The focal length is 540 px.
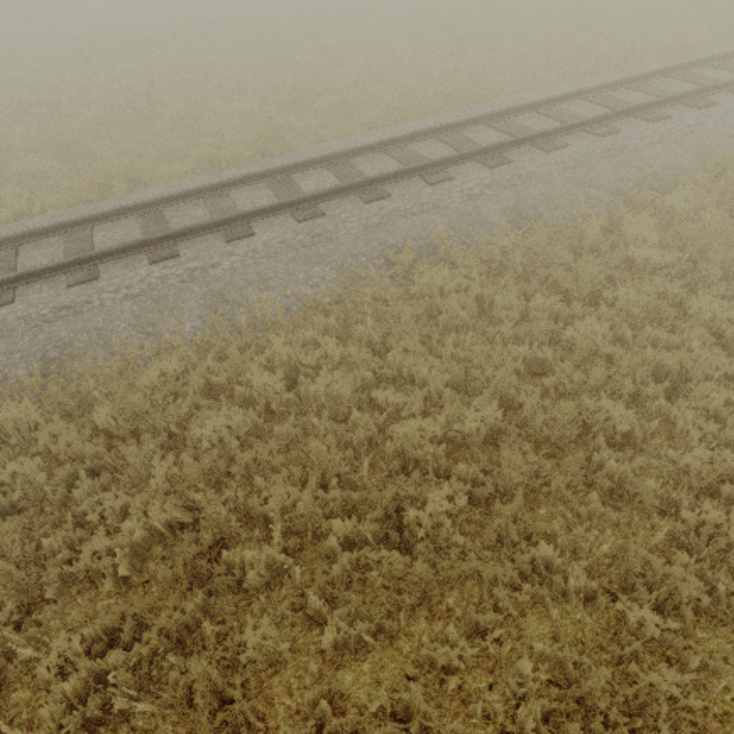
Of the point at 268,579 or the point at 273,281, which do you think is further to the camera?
the point at 273,281

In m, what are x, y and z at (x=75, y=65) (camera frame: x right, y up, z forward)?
(-11.14, 11.40, 21.56)

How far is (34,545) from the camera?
201 inches

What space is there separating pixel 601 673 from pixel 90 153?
15.3 metres

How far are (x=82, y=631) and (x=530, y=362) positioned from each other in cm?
565

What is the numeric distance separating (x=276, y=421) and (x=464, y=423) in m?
2.32

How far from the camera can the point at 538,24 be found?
20.4 meters

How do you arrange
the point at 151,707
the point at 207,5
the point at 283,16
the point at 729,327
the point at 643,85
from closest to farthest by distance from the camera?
the point at 151,707 < the point at 729,327 < the point at 643,85 < the point at 283,16 < the point at 207,5

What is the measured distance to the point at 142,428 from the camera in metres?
6.50

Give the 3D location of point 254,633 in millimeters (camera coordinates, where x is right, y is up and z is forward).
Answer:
(-929, -2206, 4307)

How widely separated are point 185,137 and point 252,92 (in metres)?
3.22

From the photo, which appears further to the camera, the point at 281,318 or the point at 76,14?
the point at 76,14

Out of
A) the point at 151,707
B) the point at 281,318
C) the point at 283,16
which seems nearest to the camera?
the point at 151,707

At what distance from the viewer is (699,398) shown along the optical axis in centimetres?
593

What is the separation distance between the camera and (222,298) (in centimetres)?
794

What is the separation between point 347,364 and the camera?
670 centimetres

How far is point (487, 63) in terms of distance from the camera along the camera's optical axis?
17029 millimetres

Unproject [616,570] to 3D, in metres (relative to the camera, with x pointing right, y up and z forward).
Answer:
(2.09, -1.72, 4.42)

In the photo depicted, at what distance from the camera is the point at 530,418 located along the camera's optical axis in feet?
19.5

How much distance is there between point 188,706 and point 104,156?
1287cm

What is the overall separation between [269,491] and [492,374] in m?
2.92

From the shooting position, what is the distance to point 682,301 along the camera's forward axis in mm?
7471

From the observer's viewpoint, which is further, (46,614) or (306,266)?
(306,266)
